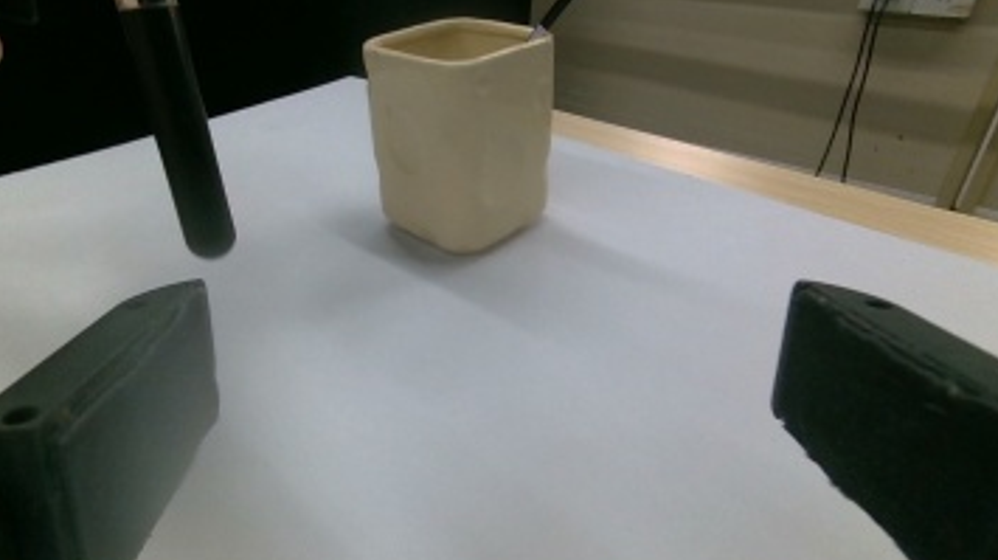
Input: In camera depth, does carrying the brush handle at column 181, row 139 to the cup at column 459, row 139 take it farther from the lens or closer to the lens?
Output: Farther
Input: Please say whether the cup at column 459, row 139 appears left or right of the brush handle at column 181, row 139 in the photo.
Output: Right
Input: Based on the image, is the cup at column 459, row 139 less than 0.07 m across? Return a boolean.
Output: False
